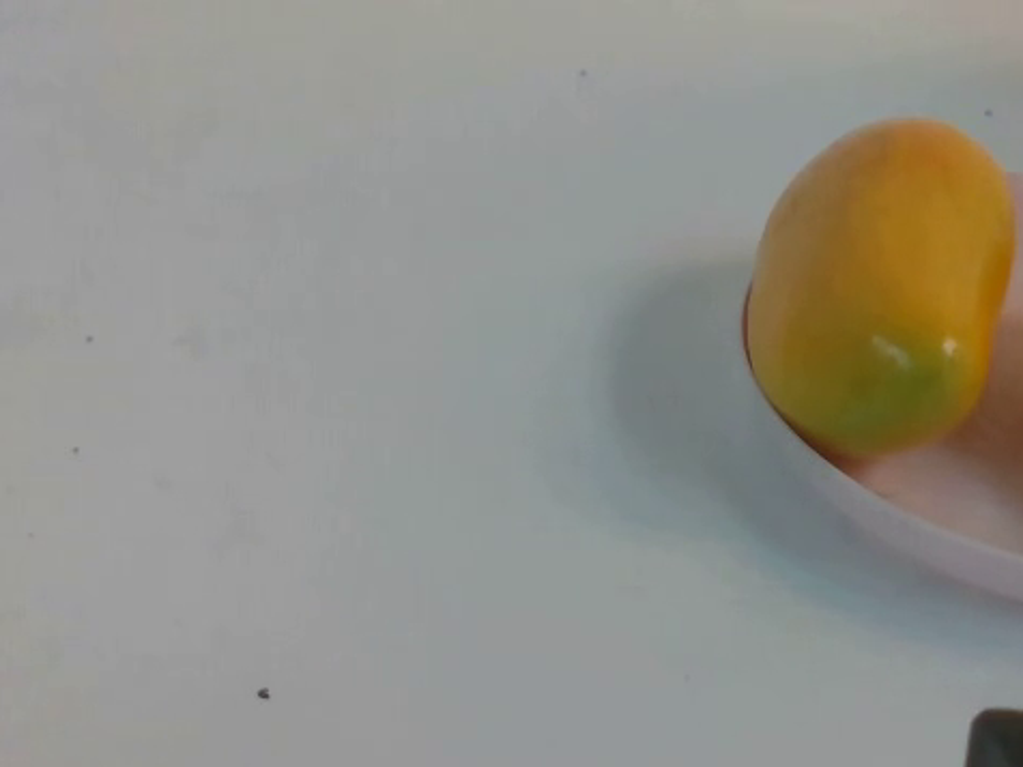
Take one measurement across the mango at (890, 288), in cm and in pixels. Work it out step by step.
Real size ≈ 5.8 cm
Edges: (757, 258), (998, 314)
Apparent size = √((998 − 757)² + (314 − 258)²) = 247 px
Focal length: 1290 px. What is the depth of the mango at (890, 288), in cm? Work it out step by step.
Distance = focal length × real size ÷ apparent size = 1290 × 5.8 ÷ 247 = 30.3 cm
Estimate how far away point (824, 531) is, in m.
0.317
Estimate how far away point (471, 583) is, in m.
0.307
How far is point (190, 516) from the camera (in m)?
0.328
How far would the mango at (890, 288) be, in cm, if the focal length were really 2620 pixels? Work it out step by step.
Distance = focal length × real size ÷ apparent size = 2620 × 5.8 ÷ 247 = 61.5 cm
